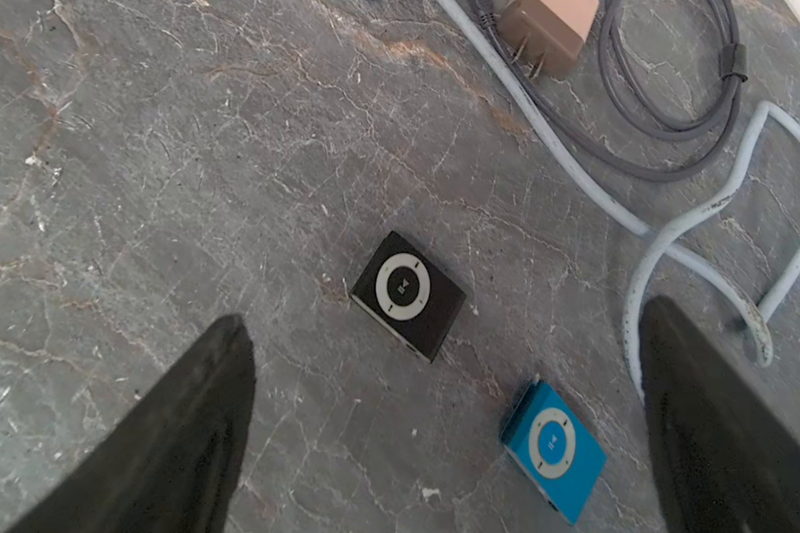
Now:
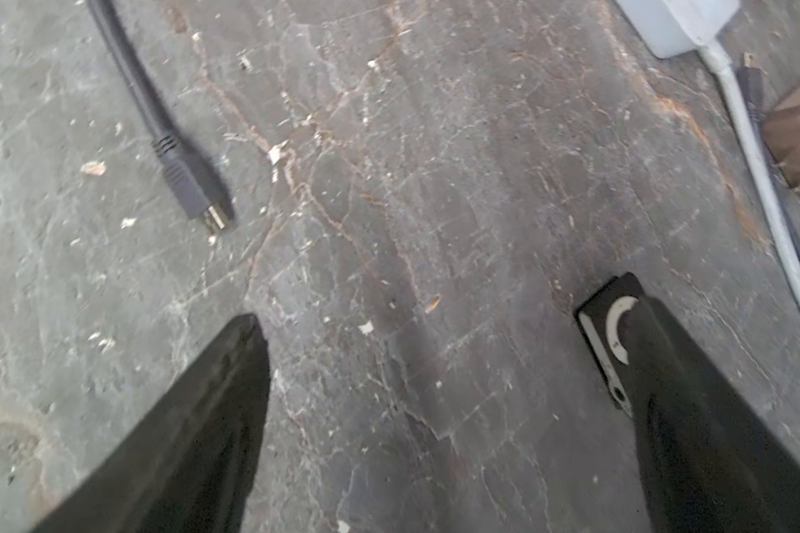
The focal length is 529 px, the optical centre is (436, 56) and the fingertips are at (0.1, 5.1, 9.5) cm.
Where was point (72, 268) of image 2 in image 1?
out of view
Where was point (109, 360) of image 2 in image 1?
out of view
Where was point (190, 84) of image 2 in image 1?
out of view
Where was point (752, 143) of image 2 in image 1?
[488, 49]
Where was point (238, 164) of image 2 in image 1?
out of view
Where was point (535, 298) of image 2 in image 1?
[305, 303]
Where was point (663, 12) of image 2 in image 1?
out of view
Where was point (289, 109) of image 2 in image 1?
out of view
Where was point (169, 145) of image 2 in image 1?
out of view
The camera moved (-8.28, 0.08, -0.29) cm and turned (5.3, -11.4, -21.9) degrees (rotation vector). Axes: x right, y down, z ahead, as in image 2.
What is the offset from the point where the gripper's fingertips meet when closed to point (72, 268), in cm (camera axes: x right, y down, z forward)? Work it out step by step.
Match in image 1: out of view, so can't triangulate
Depth by eye ≈ 15.8 cm
Right of the camera ≈ -10.9 cm
Down from the camera ≈ 6.0 cm
Offset = (right, down, depth) - fingertips = (-10.9, 6.0, 15.8) - (0.1, 5.1, 9.5) = (-11.0, 0.9, 6.3) cm
Between the fingers? no
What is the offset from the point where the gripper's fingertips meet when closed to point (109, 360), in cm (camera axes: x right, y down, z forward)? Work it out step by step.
Match in image 1: out of view, so can't triangulate
Depth by eye ≈ 15.5 cm
Right of the camera ≈ -9.6 cm
Down from the camera ≈ 8.4 cm
Offset = (right, down, depth) - fingertips = (-9.6, 8.4, 15.5) - (0.1, 5.1, 9.5) = (-9.7, 3.3, 6.0) cm
Between the fingers? no
